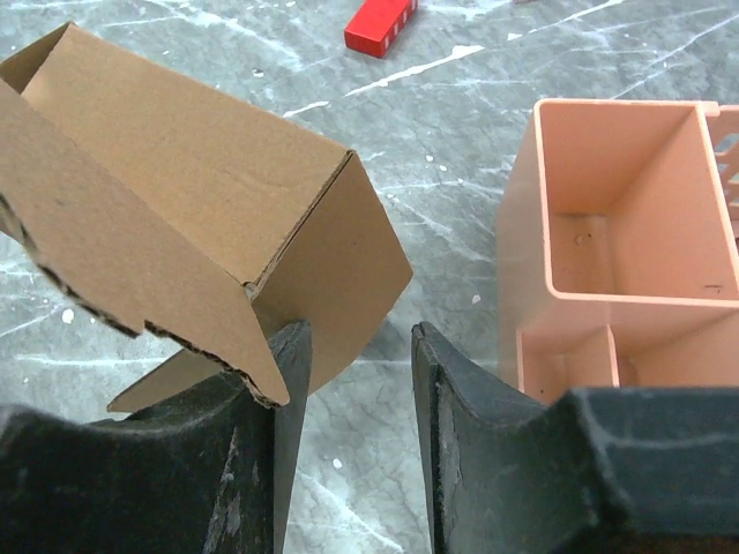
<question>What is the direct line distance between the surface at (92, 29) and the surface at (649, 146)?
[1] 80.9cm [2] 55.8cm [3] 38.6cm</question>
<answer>3</answer>
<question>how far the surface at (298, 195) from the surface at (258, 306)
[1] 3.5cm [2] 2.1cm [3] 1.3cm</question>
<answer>1</answer>
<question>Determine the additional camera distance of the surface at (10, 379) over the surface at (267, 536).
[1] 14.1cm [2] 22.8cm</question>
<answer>1</answer>
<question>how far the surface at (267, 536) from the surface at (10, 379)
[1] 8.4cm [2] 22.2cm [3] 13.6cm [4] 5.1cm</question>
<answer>2</answer>
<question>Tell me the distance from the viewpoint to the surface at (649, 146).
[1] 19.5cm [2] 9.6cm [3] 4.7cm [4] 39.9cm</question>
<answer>1</answer>
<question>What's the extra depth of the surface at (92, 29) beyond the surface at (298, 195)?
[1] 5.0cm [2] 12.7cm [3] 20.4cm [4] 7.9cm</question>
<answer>3</answer>
